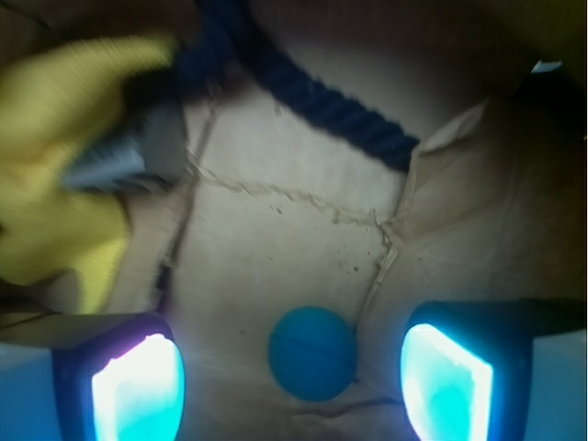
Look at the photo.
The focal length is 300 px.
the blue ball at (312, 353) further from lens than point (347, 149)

no

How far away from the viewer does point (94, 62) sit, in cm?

It's 11.4 centimeters away.

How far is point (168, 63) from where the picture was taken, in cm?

About 13.0 centimeters from the camera.

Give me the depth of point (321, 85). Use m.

Around 0.134 meters.

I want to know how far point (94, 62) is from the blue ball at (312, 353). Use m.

About 0.147 meters.

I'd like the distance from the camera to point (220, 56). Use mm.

I'd say 127 millimeters.

